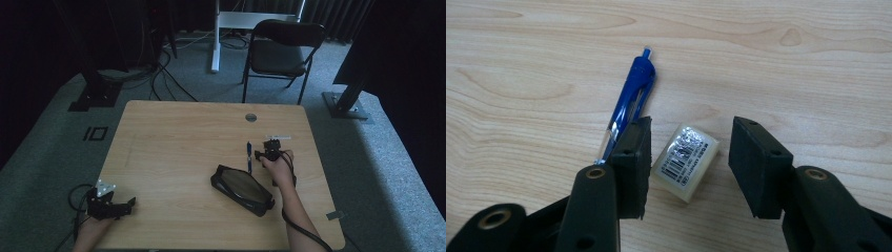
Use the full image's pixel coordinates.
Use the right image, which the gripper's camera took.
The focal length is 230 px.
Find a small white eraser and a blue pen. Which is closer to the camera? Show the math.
Small white eraser: at (685, 162), depth ≈ 10.6 cm
Blue pen: at (630, 105), depth ≈ 12.7 cm
Depths: 10.6 < 12.7
Closer: small white eraser
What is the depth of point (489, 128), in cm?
14.4
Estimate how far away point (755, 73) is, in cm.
13.5
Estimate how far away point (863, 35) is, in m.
0.135
